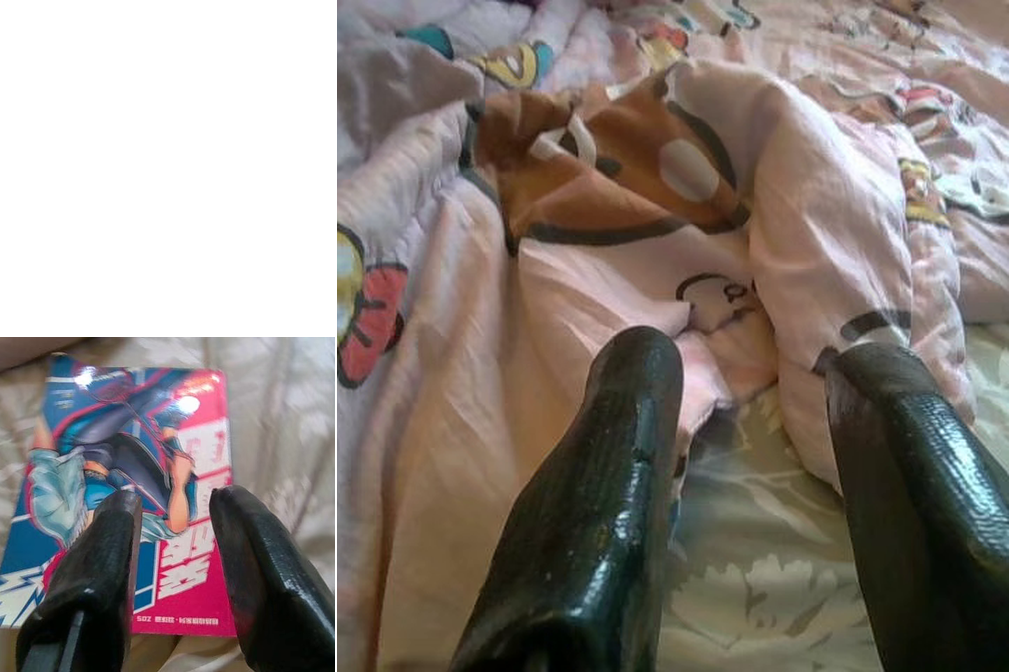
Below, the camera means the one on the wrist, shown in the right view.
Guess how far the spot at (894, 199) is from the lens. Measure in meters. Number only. 0.323
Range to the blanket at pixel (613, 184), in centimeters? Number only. 30.7
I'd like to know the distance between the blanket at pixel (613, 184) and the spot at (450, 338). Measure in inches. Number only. 4.6
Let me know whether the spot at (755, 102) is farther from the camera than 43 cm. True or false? False.
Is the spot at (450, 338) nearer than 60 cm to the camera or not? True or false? True.
